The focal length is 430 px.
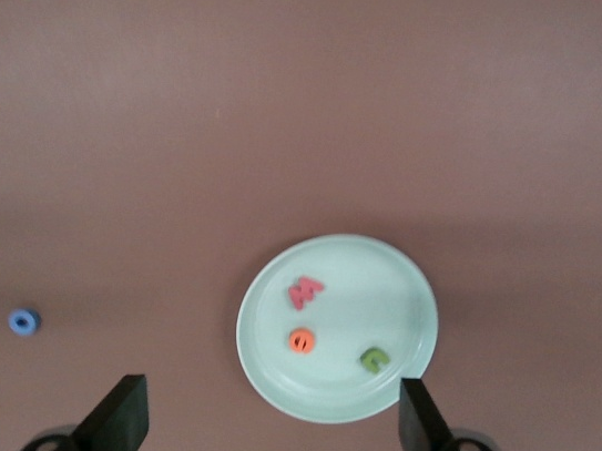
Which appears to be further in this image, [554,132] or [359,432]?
[359,432]

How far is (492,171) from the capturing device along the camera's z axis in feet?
1.378

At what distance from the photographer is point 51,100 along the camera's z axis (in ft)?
1.277

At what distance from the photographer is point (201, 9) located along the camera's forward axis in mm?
380

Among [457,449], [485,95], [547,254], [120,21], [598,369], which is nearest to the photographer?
[457,449]

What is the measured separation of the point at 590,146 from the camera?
419 millimetres

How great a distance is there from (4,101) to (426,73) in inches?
15.17

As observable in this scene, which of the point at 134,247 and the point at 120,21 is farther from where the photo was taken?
the point at 134,247

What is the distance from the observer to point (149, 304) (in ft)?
1.415

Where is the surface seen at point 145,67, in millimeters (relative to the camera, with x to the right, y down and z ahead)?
(-140, -143, 387)

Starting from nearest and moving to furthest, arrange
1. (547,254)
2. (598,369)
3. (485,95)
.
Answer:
(485,95) < (547,254) < (598,369)

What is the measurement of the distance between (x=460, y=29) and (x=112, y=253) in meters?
0.392

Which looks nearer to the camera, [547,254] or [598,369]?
[547,254]

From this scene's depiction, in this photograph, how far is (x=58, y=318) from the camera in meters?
0.430

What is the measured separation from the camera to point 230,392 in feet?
1.492

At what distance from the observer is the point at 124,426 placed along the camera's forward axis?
13.1cm

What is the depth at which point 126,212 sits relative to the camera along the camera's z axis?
41.2cm

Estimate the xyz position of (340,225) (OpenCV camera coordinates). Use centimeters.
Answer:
(3.9, 0.0, 42.4)

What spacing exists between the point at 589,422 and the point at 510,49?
42.3cm

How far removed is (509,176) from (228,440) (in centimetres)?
40.6

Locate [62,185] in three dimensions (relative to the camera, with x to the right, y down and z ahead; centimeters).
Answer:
(-22.5, -3.8, 40.5)

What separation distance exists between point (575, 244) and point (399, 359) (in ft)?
0.718

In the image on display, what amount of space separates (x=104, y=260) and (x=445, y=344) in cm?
36.0
